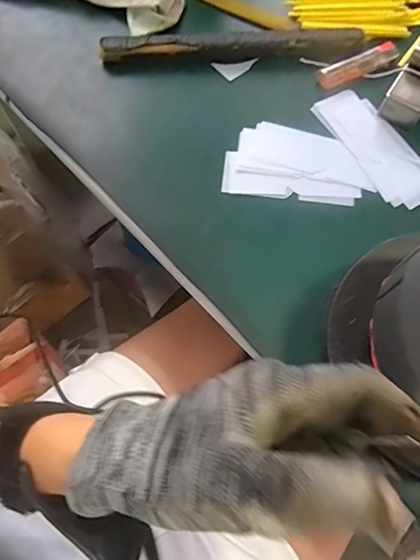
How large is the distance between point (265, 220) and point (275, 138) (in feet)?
0.277

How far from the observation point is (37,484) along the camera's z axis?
213 millimetres

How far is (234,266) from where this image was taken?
1.281 feet

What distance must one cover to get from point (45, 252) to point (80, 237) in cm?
32.9

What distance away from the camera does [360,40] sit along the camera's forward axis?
0.438 m

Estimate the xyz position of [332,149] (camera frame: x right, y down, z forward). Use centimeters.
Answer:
(11.5, -12.2, 41.0)

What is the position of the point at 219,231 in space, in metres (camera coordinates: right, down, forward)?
(0.008, -0.043, 0.394)

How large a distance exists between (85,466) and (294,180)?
0.305 meters

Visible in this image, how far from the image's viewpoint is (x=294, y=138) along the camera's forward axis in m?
0.416

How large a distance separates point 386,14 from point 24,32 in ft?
1.226

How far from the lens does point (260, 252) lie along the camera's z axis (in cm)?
39.1

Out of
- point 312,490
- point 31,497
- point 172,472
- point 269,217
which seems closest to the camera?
point 312,490

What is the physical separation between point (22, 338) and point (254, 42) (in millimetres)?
454

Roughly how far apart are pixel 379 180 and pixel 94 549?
359 mm

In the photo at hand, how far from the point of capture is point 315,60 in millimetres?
439

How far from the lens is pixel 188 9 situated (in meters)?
0.467

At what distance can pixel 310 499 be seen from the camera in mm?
138

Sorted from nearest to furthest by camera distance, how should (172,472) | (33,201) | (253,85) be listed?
(172,472) → (253,85) → (33,201)

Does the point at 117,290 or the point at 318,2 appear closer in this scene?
the point at 318,2

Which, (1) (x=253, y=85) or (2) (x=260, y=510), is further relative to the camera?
(1) (x=253, y=85)

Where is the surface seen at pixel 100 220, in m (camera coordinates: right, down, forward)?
(-0.272, -0.149, 1.097)

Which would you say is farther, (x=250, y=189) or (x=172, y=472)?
(x=250, y=189)

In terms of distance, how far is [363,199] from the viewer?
39.8cm
